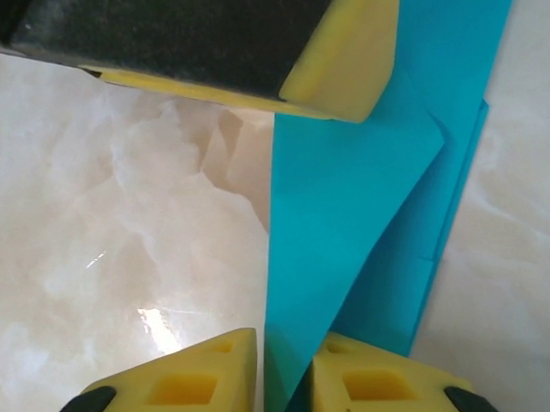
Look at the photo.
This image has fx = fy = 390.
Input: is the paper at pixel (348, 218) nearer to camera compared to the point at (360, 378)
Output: no
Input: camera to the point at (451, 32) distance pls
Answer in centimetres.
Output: 10.2 cm
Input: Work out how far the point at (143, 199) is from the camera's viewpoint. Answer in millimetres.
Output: 123 mm
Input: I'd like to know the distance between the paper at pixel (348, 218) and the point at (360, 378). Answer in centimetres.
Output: 4.1 cm
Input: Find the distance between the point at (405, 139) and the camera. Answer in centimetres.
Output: 10.0 cm
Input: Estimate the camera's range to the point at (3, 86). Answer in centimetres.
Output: 15.8 cm
